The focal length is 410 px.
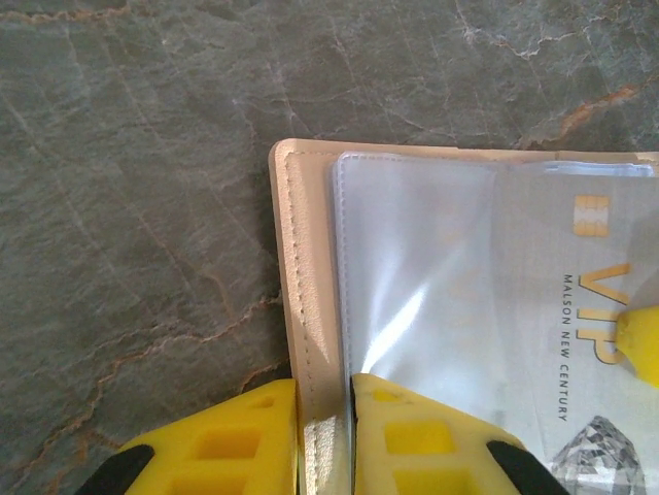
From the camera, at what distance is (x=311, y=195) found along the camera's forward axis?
0.096m

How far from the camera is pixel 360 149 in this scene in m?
0.109

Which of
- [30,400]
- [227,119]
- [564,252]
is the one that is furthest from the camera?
[564,252]

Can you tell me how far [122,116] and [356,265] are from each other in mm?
63

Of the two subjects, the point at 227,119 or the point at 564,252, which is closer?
the point at 227,119

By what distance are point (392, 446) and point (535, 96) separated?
0.433ft

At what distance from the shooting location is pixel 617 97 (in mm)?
163

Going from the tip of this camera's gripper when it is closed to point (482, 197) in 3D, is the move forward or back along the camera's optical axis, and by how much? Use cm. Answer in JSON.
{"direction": "forward", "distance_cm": 2.3}

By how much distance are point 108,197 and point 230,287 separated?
33 mm

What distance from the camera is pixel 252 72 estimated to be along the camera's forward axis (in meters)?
0.103

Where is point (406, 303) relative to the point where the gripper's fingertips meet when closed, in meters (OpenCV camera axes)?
(0.020, -0.021, 0.010)

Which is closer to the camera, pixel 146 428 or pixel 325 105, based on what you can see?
pixel 146 428

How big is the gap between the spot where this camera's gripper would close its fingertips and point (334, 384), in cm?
0.3

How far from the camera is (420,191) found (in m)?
0.107

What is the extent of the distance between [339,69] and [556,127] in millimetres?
87

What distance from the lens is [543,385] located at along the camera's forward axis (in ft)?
0.376

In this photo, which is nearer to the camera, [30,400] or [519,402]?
[30,400]

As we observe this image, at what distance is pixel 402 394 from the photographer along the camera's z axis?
0.260 ft

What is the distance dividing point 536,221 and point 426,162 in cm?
4.2

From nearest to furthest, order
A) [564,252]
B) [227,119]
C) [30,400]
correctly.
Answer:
[30,400] < [227,119] < [564,252]

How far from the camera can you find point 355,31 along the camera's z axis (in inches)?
4.59

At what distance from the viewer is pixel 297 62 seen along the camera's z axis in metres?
0.108

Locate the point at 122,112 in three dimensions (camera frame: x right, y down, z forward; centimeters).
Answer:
(-4.5, -3.0, 9.0)

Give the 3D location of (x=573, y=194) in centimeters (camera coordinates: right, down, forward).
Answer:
(8.1, -1.8, 13.0)

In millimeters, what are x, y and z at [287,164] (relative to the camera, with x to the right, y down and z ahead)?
(-9, -20, 95)

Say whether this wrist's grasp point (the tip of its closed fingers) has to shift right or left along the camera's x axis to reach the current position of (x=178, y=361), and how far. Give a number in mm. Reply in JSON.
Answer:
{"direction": "left", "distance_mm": 33}

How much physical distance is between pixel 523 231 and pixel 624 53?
11.3 cm
